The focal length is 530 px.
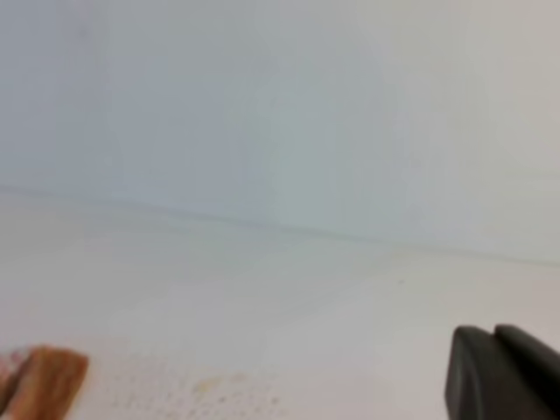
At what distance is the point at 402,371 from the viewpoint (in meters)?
0.522

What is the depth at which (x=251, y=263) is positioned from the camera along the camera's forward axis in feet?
2.016

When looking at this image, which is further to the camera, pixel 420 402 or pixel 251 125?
pixel 251 125

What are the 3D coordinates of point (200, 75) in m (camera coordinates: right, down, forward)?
(-0.075, -0.161, 0.572)

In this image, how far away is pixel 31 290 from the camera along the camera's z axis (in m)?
0.507

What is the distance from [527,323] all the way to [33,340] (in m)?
0.530

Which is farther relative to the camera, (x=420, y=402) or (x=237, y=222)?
(x=237, y=222)

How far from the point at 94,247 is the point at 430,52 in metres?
0.413

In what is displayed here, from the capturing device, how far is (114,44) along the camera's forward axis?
0.554 meters

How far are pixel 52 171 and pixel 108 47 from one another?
0.163 meters

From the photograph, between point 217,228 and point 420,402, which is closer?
point 420,402

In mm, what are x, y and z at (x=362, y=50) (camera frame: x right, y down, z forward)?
(96, -183, 559)

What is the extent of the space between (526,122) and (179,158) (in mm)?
396

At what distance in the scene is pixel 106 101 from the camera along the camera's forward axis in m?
0.585

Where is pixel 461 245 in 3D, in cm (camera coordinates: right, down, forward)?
(25.3, 2.6, 70.9)

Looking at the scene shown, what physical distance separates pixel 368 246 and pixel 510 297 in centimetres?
18.2

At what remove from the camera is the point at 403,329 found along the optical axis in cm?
57.4

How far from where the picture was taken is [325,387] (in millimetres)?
484

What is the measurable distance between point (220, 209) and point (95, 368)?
271 millimetres

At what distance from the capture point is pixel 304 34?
21.68 inches

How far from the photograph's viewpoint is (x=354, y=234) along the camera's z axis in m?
0.695
